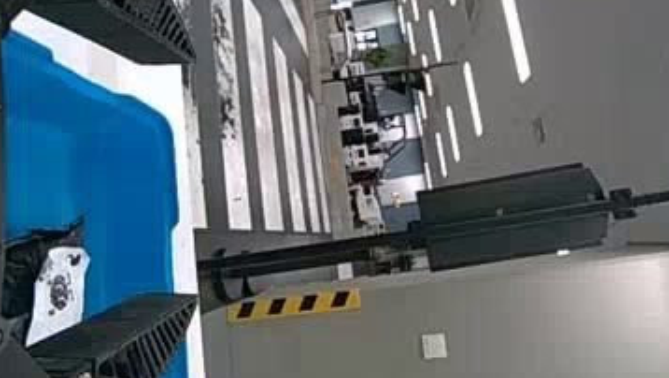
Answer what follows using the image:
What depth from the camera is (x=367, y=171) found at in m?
8.051

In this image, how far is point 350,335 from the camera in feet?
7.610

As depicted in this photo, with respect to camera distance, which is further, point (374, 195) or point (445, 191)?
point (374, 195)

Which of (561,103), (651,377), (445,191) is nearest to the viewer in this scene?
(445,191)

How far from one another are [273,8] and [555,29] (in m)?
3.073

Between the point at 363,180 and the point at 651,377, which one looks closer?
the point at 651,377

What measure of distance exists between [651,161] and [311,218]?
359.4 centimetres

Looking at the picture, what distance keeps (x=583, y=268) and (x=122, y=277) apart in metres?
2.375

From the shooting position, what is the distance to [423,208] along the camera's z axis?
5.514ft

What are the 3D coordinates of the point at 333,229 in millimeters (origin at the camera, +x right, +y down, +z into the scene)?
(-12, 700, 7155)

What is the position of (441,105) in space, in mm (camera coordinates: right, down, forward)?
(2060, -1597, 7673)

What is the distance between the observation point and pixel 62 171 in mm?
397

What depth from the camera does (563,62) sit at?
11.401ft

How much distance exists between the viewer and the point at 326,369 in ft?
7.595

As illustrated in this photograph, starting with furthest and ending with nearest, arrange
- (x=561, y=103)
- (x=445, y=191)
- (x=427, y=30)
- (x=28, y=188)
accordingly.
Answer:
1. (x=427, y=30)
2. (x=561, y=103)
3. (x=445, y=191)
4. (x=28, y=188)

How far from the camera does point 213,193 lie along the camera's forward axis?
99.24 inches

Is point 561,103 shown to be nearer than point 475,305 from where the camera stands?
No

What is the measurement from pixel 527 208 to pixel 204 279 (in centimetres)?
168.1

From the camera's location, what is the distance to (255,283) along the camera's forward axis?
295.1cm

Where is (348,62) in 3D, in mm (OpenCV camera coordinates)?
(261, -2328, 7398)

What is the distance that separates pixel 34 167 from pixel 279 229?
344.2 cm

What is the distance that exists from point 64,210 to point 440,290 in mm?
2139

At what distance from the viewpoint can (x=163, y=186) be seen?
1.437ft
